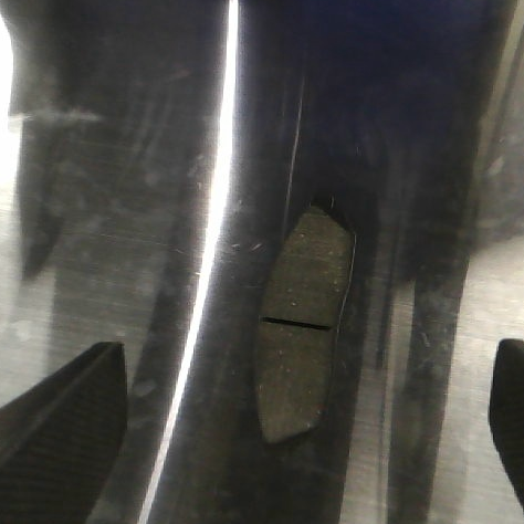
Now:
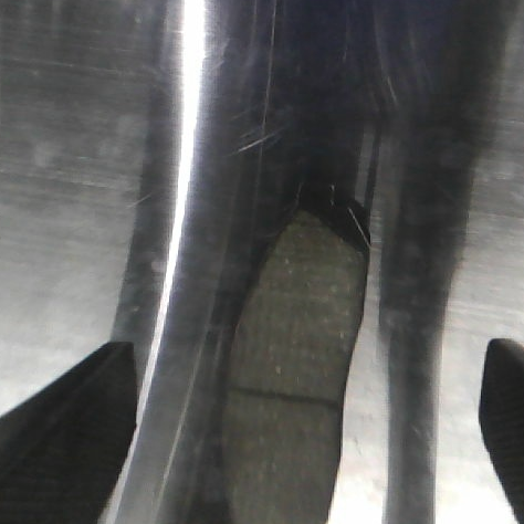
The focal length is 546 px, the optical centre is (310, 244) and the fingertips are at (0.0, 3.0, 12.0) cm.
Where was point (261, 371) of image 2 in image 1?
[282, 305]
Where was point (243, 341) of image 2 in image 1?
[272, 285]
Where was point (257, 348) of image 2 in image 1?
[280, 289]
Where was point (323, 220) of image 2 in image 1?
[325, 211]
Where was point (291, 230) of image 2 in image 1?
[305, 216]
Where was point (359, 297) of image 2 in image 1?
[349, 258]
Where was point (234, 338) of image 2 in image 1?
[266, 286]
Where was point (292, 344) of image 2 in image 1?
[303, 287]
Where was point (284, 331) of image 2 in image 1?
[298, 278]
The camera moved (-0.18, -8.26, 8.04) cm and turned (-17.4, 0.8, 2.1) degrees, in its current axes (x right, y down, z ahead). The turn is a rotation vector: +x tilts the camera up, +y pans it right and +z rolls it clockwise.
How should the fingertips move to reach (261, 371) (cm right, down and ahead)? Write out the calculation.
Match in image 1: (282, 305)
Lens distortion: small
Without the rotation = (282, 305) rotated by (17.4, -0.8, -2.1) degrees = (273, 139)
Disparity in y = 139 - 371 = -232 px
Pixels from centre = 139 - 244 = -105 px
Depth = (focal length * move down - pixels from centre * move ahead) / disparity = (546 * (-8.26) - (-105) * 8.04) / (-232) = (-4509.96 - (-844.2)) / (-232) = -3665.76 / (-232) = 15.8 cm
Right of the camera = (x - centre x) * depth / focal length = (261 - 310) * 15.8 / 546 = -1.4 cm
Down from the camera = (y - centre y) * depth / focal length = (371 - 244) * 15.8 / 546 = 3.7 cm
Offset = (right, down, depth) - fingertips = (-1.4, 3.7, 15.8) - (0.0, 3.0, 12.0) = (-1.4, 0.7, 3.8) cm
Between the fingers? no
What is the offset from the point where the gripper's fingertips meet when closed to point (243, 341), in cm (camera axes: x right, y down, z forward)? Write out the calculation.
Match in image 1: (272, 285)
Lens distortion: small
Without the rotation = (272, 285) rotated by (17.4, -0.8, -2.1) degrees = (262, 118)
Disparity in y = 118 - 341 = -223 px
Pixels from centre = 118 - 244 = -126 px
Depth = (focal length * move down - pixels from centre * move ahead) / disparity = (546 * (-8.26) - (-126) * 8.04) / (-223) = (-4509.96 - (-1013.04)) / (-223) = -3496.92 / (-223) = 15.7 cm
Right of the camera = (x - centre x) * depth / focal length = (243 - 310) * 15.7 / 546 = -1.9 cm
Down from the camera = (y - centre y) * depth / focal length = (341 - 244) * 15.7 / 546 = 2.8 cm
Offset = (right, down, depth) - fingertips = (-1.9, 2.8, 15.7) - (0.0, 3.0, 12.0) = (-1.9, -0.2, 3.7) cm
Between the fingers? no
